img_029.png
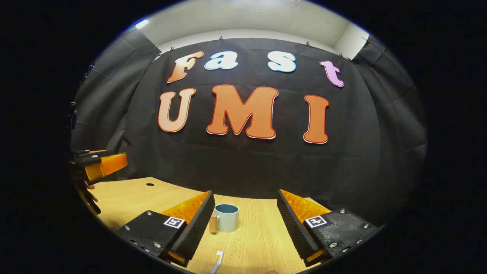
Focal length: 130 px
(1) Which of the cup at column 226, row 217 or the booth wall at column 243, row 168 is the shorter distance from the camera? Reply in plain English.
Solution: I'd say the cup.
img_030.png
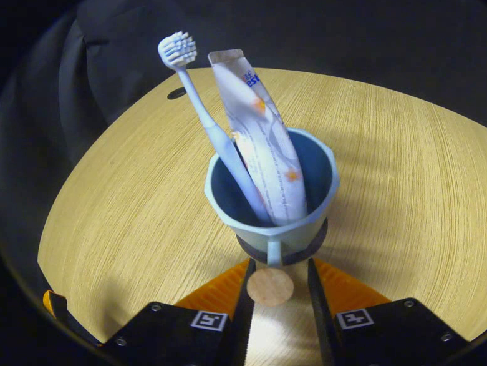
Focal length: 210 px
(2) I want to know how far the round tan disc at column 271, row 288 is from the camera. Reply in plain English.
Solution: The depth is 8.7 cm.
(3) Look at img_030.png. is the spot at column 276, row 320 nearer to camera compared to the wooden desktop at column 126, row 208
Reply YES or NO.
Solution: YES.
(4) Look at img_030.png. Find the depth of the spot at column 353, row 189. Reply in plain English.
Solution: Maybe 19.1 cm.
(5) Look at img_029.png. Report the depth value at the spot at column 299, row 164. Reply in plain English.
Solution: Roughly 58.7 cm from the viewpoint.
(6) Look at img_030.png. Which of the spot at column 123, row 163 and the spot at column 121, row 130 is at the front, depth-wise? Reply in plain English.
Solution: The spot at column 123, row 163, I think.
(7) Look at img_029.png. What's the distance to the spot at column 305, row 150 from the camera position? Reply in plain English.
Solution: It's 57.7 cm away.
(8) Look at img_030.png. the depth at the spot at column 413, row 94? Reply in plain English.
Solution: Maybe 23.3 cm.
